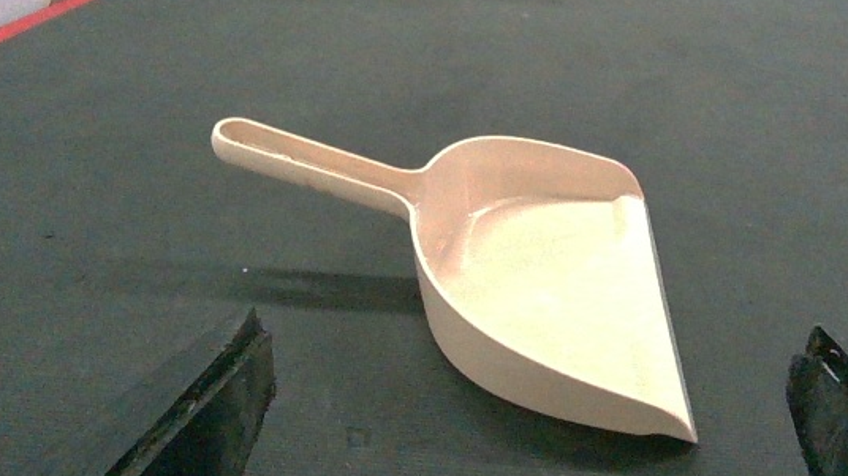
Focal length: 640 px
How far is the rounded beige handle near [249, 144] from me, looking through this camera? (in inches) roughly 15.1 inches
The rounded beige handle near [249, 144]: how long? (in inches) roughly 5.0 inches
